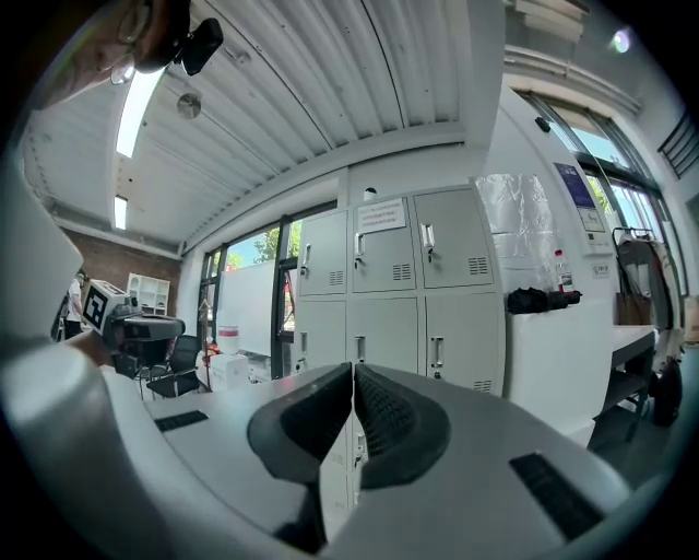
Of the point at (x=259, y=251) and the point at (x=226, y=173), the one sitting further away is the point at (x=259, y=251).
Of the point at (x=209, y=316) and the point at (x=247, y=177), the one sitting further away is the point at (x=209, y=316).
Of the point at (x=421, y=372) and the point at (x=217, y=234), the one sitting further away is the point at (x=217, y=234).
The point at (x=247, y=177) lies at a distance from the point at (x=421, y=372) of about 8.7 feet.
